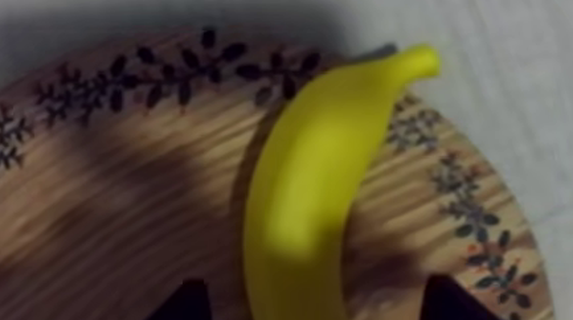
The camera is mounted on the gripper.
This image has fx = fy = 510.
depth of pixel column 127, row 4 (inches):
7.6
the banana at column 308, row 210 z distance from camera (inches):
6.6
depth of pixel column 372, row 242 (inches):
8.0
d_depth(pixel column 428, row 258, pixel column 328, row 210) (inches):
1.5
depth to pixel column 148, row 261 (inches):
7.7
depth at pixel column 93, row 78 (inches):
7.1
pixel column 224, row 65 distance from viewpoint (inches):
7.5
